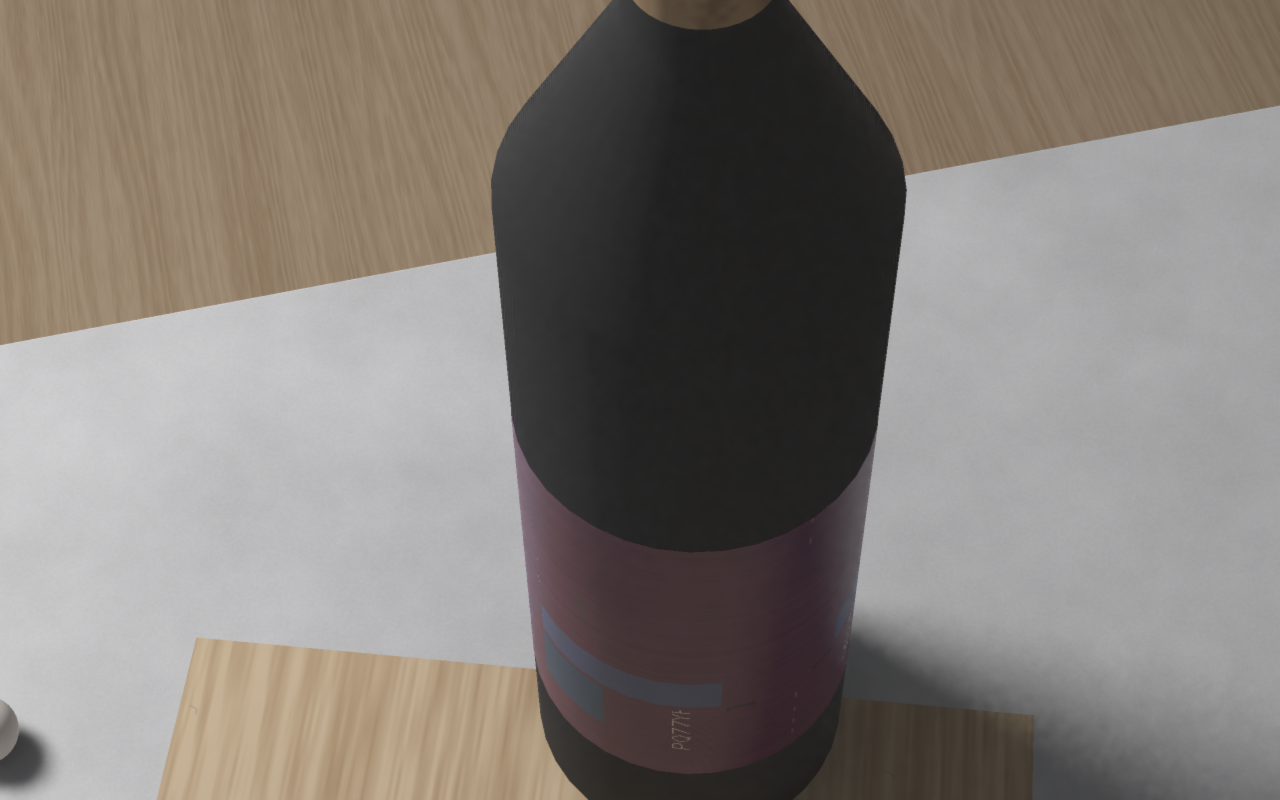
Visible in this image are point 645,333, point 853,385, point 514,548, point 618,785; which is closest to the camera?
point 645,333

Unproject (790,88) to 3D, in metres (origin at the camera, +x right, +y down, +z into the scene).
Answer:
(0.029, -0.060, 0.456)

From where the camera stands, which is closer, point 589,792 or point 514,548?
point 589,792

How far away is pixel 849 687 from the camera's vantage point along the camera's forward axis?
0.692m

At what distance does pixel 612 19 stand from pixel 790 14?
35mm

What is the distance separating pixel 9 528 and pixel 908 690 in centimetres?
27.9

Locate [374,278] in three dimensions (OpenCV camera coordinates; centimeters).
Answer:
(-8.8, -4.0, 78.0)

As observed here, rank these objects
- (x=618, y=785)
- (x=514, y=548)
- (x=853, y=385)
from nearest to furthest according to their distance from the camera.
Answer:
(x=853, y=385), (x=618, y=785), (x=514, y=548)

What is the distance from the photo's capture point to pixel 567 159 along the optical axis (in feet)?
1.541

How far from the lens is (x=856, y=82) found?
6.104 feet

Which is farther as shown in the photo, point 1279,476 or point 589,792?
point 1279,476

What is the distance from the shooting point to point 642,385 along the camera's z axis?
1.596ft

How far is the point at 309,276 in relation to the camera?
5.760 ft

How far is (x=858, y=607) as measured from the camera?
0.707 m

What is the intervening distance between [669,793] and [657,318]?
21.2 cm

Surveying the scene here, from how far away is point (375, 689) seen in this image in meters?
0.692

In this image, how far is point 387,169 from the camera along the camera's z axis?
181.4cm

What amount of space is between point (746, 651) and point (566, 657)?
0.178 feet

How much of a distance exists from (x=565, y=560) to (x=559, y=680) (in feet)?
0.231

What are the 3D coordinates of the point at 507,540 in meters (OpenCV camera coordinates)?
(-0.041, 0.043, 0.721)

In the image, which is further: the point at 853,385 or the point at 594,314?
the point at 853,385

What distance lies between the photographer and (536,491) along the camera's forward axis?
55.6 centimetres

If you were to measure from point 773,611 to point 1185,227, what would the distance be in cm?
28.8
